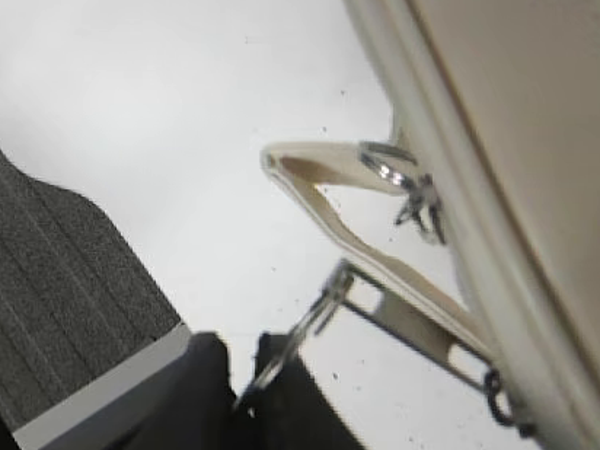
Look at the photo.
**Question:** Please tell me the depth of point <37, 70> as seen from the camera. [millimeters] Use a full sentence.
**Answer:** From the viewpoint of this photo, point <37, 70> is 328 mm away.

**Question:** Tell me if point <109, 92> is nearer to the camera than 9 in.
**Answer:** No

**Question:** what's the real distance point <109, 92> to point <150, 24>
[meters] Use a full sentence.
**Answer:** As the crow flies, point <109, 92> to point <150, 24> is 0.035 m.

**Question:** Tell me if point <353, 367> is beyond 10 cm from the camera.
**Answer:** Yes

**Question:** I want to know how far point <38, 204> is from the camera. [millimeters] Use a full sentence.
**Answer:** The estimated depth of point <38, 204> from the camera is 1185 mm.

